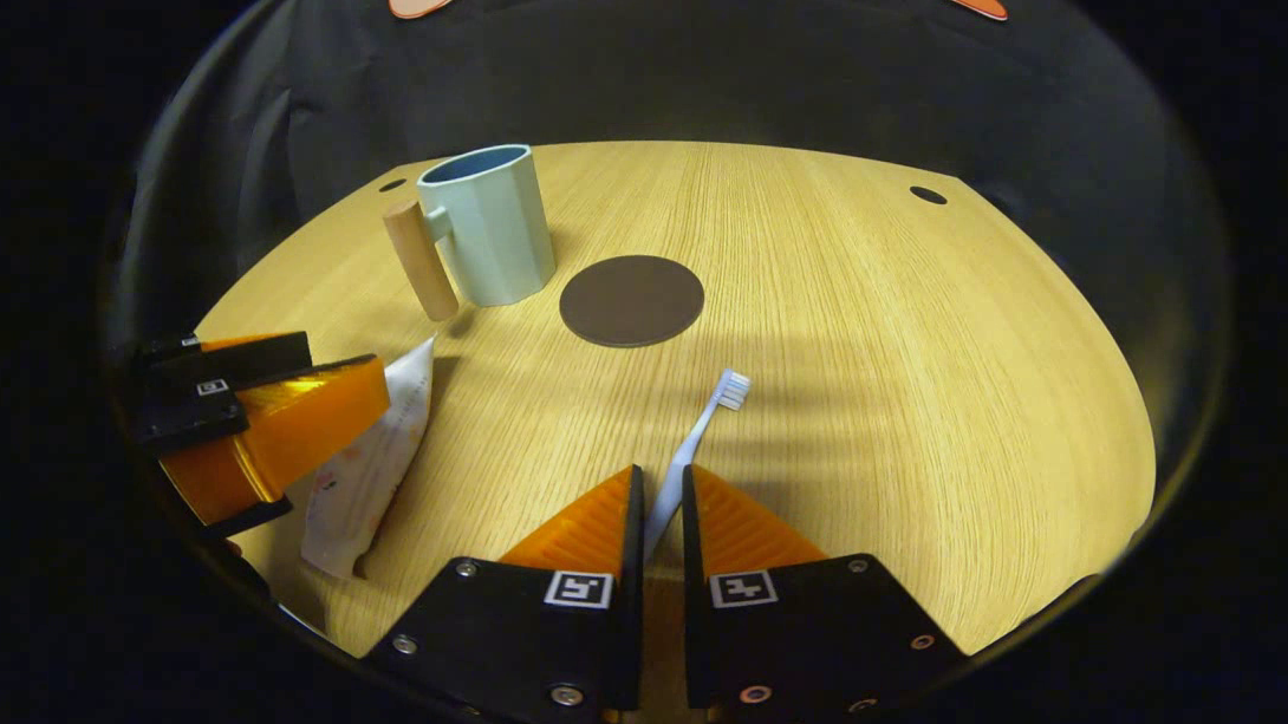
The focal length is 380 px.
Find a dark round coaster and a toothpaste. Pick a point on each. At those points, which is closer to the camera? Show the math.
Dark round coaster: at (635, 298), depth ≈ 23.4 cm
Toothpaste: at (388, 454), depth ≈ 13.2 cm
Comparison: 13.2 < 23.4
Answer: toothpaste
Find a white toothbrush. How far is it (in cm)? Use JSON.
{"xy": [729, 395], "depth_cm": 17.4}
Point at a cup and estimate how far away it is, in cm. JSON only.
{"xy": [472, 215], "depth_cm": 18.7}
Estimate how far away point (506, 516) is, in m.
0.130
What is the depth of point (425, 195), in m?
0.178
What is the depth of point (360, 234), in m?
0.380
